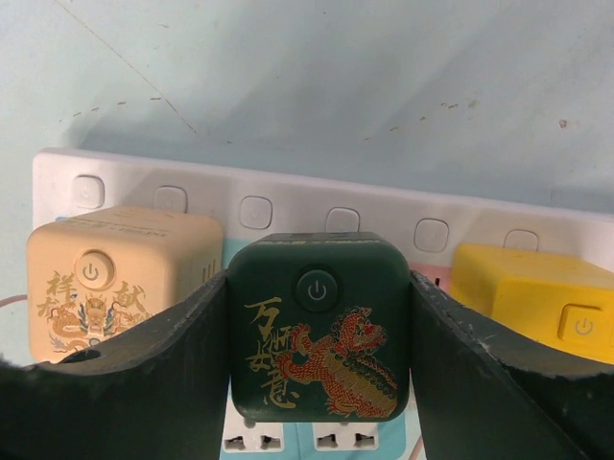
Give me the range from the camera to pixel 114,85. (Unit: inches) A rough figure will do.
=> 9 in
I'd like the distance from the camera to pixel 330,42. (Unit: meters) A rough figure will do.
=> 0.21 m
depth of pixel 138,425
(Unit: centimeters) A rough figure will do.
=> 6 cm
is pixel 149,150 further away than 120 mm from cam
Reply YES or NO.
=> YES
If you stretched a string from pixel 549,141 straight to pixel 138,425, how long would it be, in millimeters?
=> 220 mm
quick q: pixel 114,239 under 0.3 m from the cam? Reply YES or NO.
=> YES
